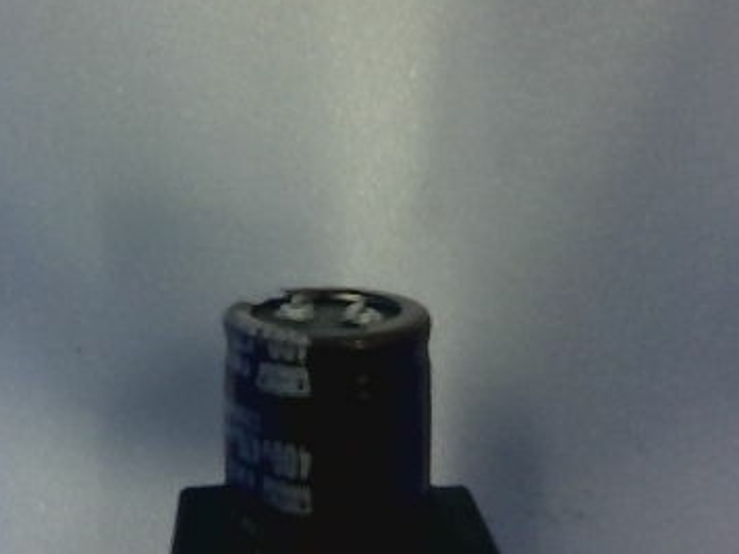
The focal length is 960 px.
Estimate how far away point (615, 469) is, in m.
0.183
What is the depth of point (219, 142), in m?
0.173
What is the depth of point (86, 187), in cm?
17.7
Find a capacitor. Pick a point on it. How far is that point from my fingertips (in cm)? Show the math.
Where the fingertips would meet: at (324, 545), depth ≈ 16.0 cm
Capacitor: at (326, 376), depth ≈ 12.7 cm
Forward = object depth - fingertip depth = 12.7 - 16.0 = -3.3 cm
Right of the fingertips ≈ -0.2 cm
Down from the fingertips ≈ -3.5 cm
Distance = sqrt(forward^2 + right^2 + down^2) = sqrt((-3.3)^2 + (-0.2)^2 + (-3.5)^2) = 4.8 cm
